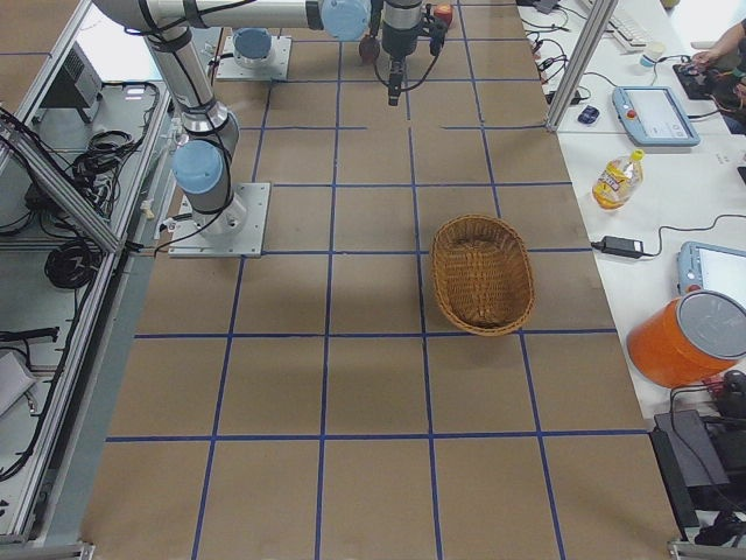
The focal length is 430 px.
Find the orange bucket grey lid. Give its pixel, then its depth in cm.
(692, 337), 91.7 cm
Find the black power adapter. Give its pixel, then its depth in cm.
(630, 247), 124.6 cm
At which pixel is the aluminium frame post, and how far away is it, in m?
(598, 23), 1.097 m
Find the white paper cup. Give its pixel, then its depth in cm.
(653, 51), 162.7 cm
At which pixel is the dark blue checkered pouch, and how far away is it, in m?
(589, 114), 1.525 m
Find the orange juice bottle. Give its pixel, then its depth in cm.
(619, 177), 126.3 cm
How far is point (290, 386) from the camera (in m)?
1.002
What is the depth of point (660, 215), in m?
1.333
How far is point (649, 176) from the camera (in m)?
1.405
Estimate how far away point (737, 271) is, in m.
1.198
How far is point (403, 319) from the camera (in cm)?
108.3
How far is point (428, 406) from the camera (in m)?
0.976
